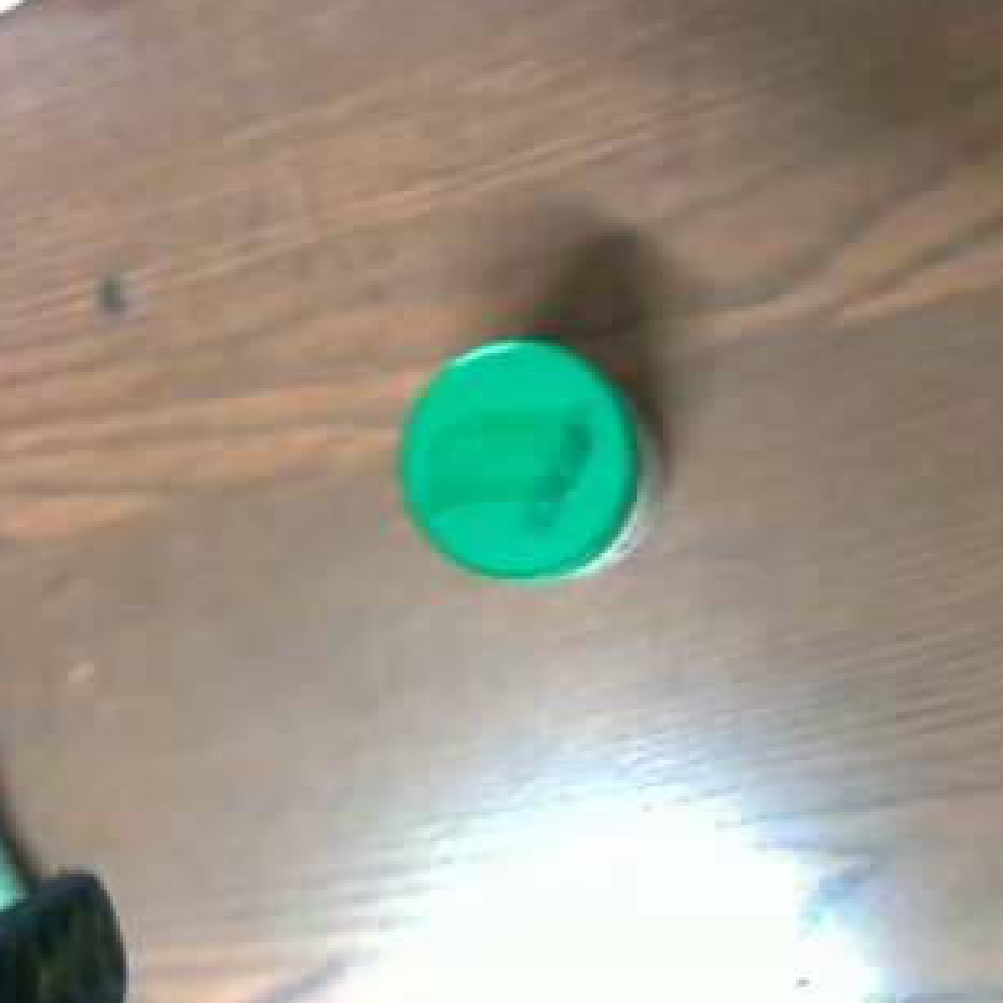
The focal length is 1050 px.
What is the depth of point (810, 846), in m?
0.36
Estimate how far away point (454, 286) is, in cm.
37.4
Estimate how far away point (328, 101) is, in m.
0.38
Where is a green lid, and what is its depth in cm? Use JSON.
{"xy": [519, 448], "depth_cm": 28.6}
